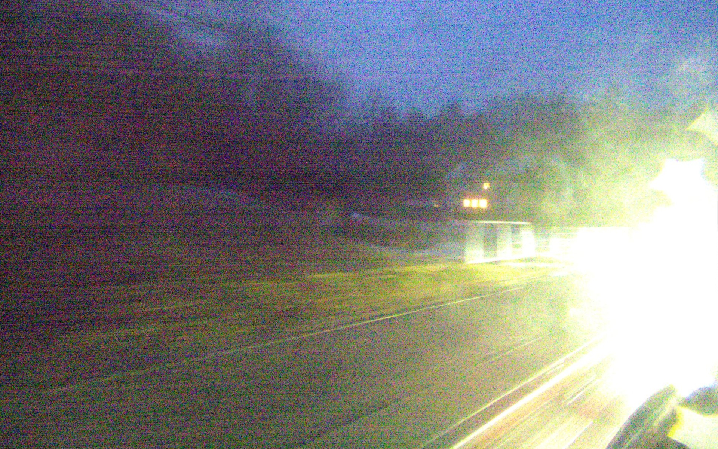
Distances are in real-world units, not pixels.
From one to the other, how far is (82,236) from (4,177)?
77.2 inches

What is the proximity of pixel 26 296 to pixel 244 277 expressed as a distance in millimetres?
2529

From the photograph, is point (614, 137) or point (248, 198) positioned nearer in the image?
point (248, 198)

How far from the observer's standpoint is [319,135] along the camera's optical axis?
600 cm

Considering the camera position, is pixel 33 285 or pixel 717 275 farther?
pixel 717 275

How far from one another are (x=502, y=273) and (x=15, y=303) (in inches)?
321

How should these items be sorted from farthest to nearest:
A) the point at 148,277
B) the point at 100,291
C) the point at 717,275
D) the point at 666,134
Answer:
the point at 666,134, the point at 717,275, the point at 148,277, the point at 100,291

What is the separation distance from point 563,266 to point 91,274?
418 inches

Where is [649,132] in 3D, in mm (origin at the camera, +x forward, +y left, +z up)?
(69564, -55221, 15780)

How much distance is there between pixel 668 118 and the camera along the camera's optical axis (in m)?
65.8

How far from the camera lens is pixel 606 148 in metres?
75.5

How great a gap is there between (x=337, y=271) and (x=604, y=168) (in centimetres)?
8631

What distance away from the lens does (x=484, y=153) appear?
30415 mm

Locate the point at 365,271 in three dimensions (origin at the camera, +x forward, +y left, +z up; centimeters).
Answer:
(661, -20, -88)

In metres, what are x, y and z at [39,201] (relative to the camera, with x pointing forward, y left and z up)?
(5.49, 4.65, 0.27)

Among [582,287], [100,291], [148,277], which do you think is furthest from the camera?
[582,287]

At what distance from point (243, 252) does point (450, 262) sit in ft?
15.1

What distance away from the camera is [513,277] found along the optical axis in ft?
27.4

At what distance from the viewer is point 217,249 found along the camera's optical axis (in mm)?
7286

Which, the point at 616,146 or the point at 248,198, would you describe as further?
the point at 616,146

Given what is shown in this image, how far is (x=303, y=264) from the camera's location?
23.7 ft

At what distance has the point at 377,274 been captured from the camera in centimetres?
663

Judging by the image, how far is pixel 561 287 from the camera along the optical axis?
7.37 m
